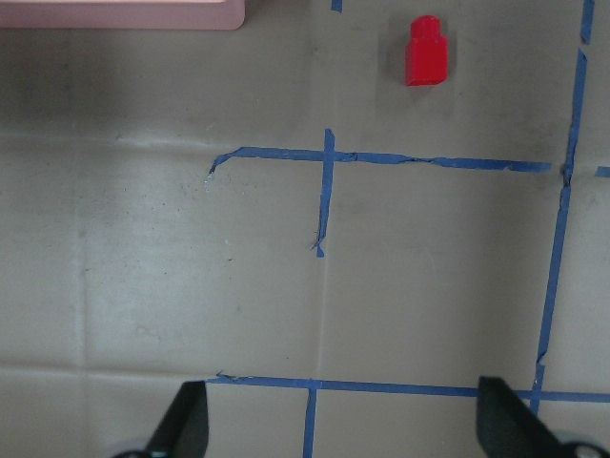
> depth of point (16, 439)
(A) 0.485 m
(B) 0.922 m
(A) 0.485 m
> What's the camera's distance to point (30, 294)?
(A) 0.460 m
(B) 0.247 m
(A) 0.460 m
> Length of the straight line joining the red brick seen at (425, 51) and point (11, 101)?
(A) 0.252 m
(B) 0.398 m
(B) 0.398 m
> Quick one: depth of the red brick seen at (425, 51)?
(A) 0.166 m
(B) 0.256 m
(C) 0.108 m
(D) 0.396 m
(D) 0.396 m
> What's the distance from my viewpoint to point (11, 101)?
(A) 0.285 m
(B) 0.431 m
(B) 0.431 m
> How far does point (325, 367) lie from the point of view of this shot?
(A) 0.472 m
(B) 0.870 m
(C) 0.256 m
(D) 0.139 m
(A) 0.472 m
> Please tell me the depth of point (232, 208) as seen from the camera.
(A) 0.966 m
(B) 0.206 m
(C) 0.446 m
(C) 0.446 m
